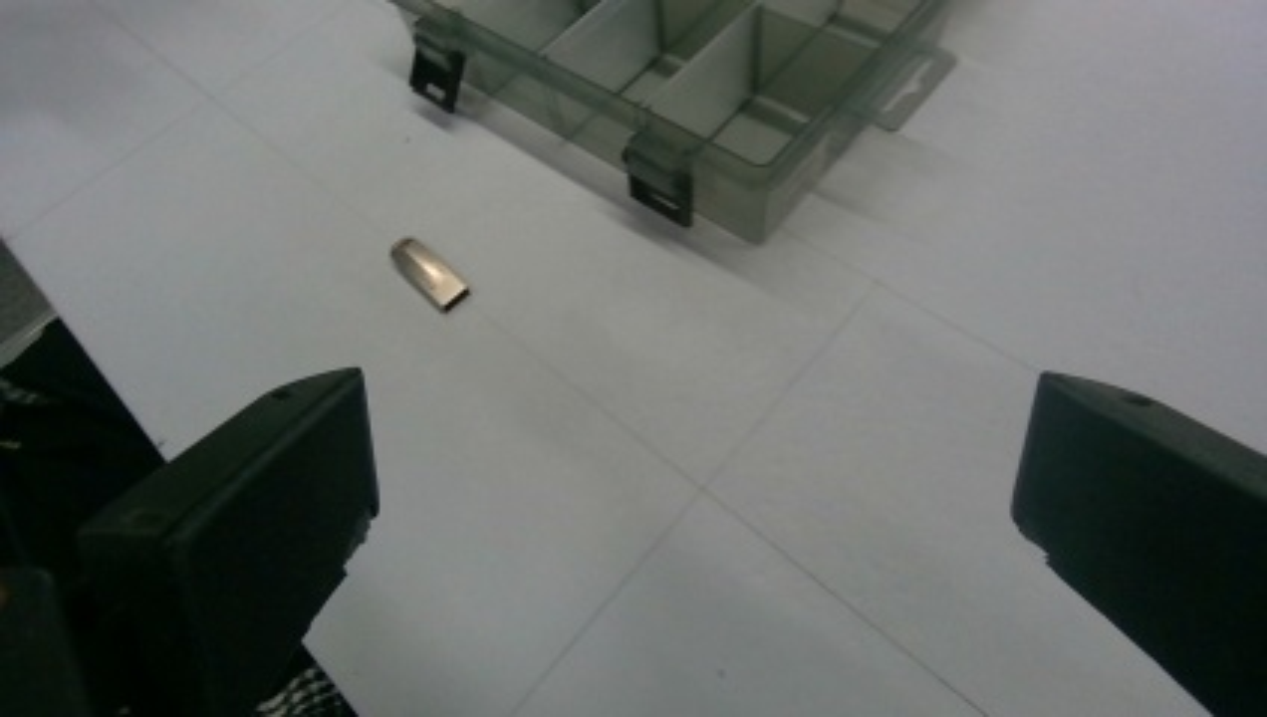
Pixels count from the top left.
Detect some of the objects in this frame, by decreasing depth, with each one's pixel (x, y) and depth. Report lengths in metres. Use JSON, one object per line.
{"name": "clear plastic compartment box", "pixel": [727, 112], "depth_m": 0.253}
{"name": "metal usb flash drive", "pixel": [410, 258], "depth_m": 0.246}

